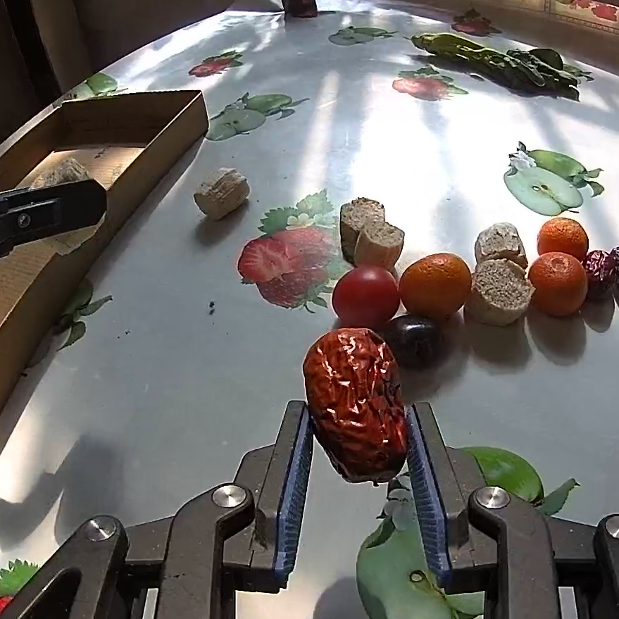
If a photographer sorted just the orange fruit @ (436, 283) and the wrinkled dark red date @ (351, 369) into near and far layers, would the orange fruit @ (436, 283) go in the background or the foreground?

the background

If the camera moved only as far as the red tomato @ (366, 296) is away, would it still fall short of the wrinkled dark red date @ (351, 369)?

no

